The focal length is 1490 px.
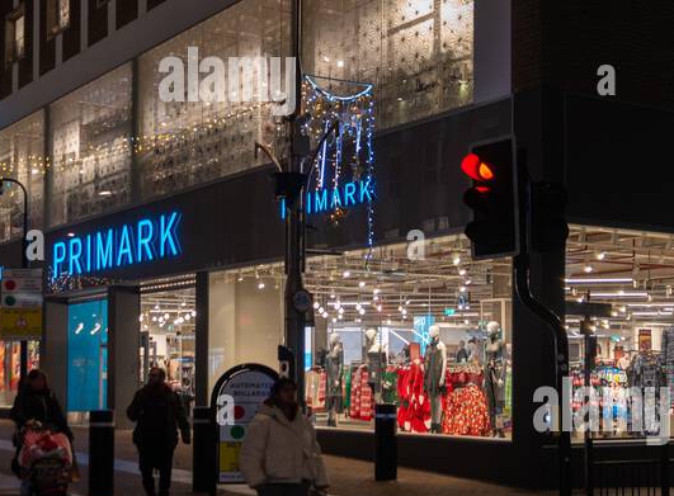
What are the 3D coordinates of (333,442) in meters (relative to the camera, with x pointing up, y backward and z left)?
(-3.39, -26.50, 0.08)

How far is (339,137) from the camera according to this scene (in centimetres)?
2622

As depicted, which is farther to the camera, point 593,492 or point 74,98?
point 74,98

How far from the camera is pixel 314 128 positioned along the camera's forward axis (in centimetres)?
2704

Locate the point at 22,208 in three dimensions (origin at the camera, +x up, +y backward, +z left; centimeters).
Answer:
(112, -4248, 906)

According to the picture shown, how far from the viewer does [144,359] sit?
36.1m

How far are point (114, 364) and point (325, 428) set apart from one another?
10.3m

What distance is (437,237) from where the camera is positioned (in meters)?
23.4

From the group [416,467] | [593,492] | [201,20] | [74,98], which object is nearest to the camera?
[593,492]

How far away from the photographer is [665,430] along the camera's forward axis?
76.4 feet

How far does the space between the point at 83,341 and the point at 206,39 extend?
10.6 m

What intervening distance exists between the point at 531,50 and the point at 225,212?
10208 mm

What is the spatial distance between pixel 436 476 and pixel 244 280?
346 inches

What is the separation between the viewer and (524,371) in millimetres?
21495

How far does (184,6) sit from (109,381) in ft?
31.0

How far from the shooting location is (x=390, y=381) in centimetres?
2588

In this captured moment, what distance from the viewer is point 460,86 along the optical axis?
23.0 metres

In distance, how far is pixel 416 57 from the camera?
24298 mm

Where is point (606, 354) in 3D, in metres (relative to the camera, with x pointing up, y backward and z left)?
(-1.61, -23.40, -4.10)

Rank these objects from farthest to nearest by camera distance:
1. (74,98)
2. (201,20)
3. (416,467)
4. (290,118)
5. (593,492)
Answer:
(74,98) > (201,20) > (416,467) > (290,118) > (593,492)

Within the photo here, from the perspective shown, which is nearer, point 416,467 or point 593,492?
point 593,492

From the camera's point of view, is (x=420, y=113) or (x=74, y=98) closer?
(x=420, y=113)

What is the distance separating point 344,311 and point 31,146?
57.3 feet
